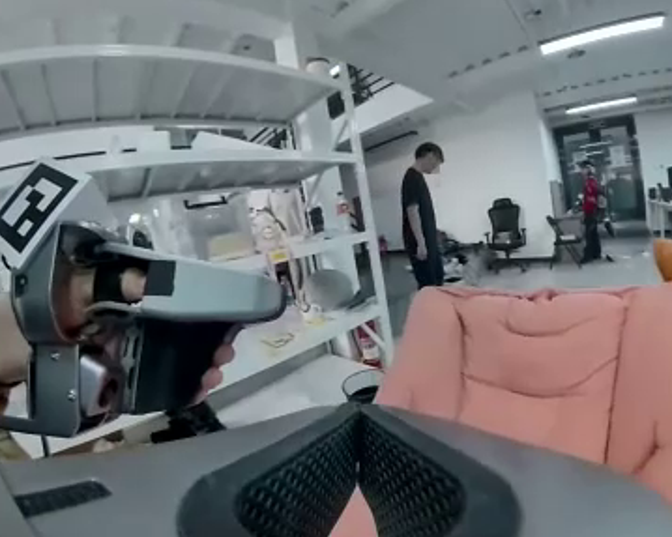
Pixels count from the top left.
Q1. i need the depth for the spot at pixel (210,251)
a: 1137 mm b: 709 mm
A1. a

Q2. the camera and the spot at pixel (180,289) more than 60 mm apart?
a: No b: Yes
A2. b

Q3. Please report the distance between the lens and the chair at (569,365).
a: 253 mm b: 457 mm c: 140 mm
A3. b

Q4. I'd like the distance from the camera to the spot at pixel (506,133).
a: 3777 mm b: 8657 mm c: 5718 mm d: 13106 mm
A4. a

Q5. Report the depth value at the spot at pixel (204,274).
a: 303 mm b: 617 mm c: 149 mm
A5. c

